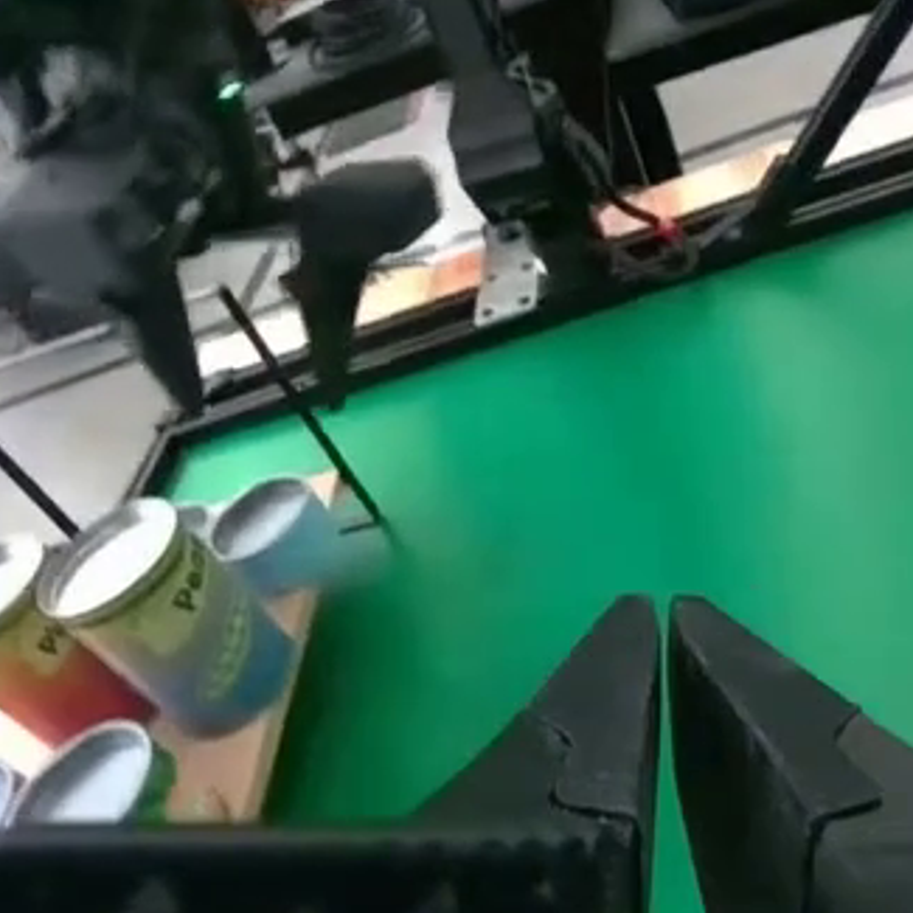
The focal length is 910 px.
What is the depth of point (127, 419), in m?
2.908
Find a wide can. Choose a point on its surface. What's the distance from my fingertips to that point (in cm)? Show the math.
Where the fingertips would meet: pixel (662, 634), depth ≈ 11.0 cm
Wide can: pixel (141, 591), depth ≈ 37.2 cm
Ahead = object depth - fingertip depth = 37.2 - 11.0 = 26.2 cm
Right of the fingertips ≈ -18.9 cm
Down from the fingertips ≈ 2.9 cm
Total distance = √(ahead² + right² + down²) = √(26.2² + (-18.9)² + 2.9²) = 32.4 cm
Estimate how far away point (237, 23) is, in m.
0.986
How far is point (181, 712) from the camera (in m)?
0.407
